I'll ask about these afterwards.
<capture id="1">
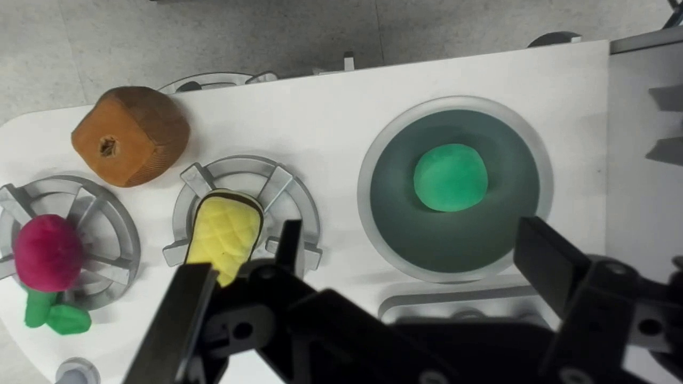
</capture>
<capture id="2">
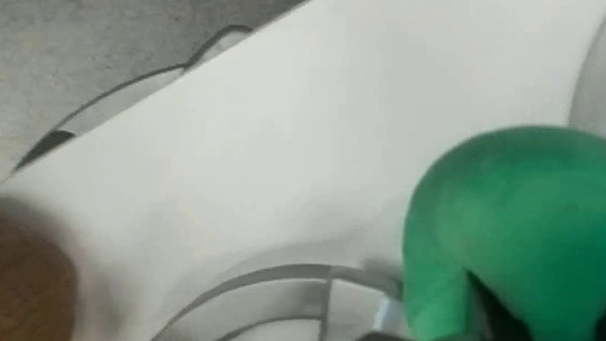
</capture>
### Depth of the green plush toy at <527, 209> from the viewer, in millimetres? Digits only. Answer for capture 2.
145

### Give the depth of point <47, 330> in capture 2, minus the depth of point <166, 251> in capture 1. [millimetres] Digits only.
-105

